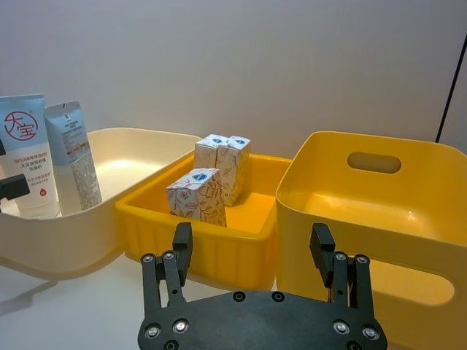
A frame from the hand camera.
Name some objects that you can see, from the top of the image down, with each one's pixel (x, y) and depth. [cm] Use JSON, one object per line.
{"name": "white blue squeeze tube", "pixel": [23, 137], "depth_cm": 37.3}
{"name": "small patterned box", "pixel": [206, 149], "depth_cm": 43.1}
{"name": "small patterned box", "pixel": [233, 164], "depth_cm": 43.0}
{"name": "white blue squeeze tube", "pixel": [78, 188], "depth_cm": 33.4}
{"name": "small patterned box", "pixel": [197, 195], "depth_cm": 28.8}
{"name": "yellow plastic bin", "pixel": [401, 204], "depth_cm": 46.2}
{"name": "cream plastic bin", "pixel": [74, 246], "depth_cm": 29.9}
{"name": "yellow plastic bin", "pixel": [241, 254], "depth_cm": 28.1}

